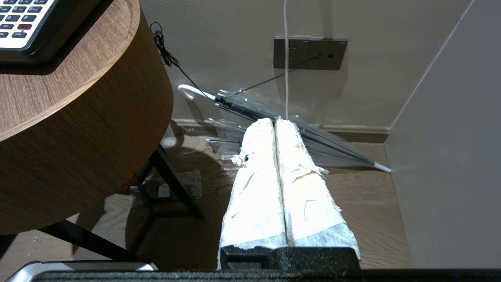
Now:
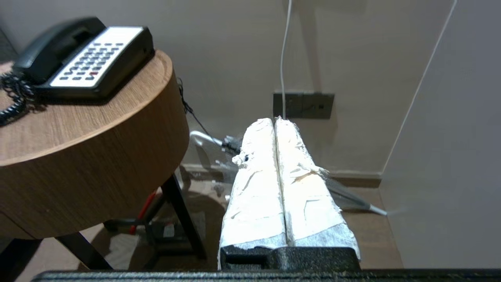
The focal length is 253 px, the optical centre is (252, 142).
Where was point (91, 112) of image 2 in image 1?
[31, 84]
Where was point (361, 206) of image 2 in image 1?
[365, 164]
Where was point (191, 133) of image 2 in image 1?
[178, 88]
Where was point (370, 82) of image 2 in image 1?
[393, 25]
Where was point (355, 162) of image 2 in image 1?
[363, 117]
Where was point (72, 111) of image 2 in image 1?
[6, 83]
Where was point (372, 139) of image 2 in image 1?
[385, 92]
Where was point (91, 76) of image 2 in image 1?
[22, 32]
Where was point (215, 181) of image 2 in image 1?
[210, 136]
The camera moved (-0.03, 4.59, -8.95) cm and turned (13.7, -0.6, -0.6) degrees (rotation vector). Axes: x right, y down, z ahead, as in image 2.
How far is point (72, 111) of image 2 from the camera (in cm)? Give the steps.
Same point in image 1: (6, 83)
Lens distortion: small
Without the rotation = (6, 83) rotated by (-13.7, 0.6, 0.6) degrees = (18, 142)
Shift in x = 18 - 72 = -54 px
Pixels from centre = 18 - 252 = -234 px
Depth = (focal length · move right - pixels from centre · move ahead) / shift = (253 · (-0.03) - (-234) · (-8.95)) / (-54) = (-7.59 - 2094.3) / (-54) = -2101.89 / (-54) = 38.9 cm
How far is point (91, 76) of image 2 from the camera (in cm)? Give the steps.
Same point in image 1: (22, 32)
Lens distortion: small
Without the rotation = (22, 32) rotated by (-13.7, 0.6, 0.6) degrees = (43, 97)
Shift in x = 43 - 91 = -48 px
Pixels from centre = 43 - 252 = -209 px
Depth = (focal length · move right - pixels from centre · move ahead) / shift = (253 · (-0.03) - (-209) · (-8.95)) / (-48) = (-7.59 - 1870.55) / (-48) = -1878.14 / (-48) = 39.1 cm
